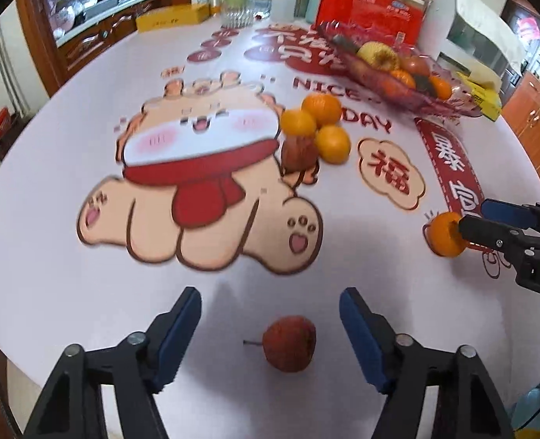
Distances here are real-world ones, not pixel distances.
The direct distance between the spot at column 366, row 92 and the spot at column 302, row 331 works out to 32.7 cm.
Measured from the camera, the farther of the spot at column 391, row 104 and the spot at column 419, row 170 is the spot at column 391, row 104.
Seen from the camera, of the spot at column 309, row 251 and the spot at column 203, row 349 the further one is the spot at column 309, row 251.
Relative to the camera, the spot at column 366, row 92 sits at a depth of 29.4 cm.
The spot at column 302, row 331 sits 11.7 cm from the camera.
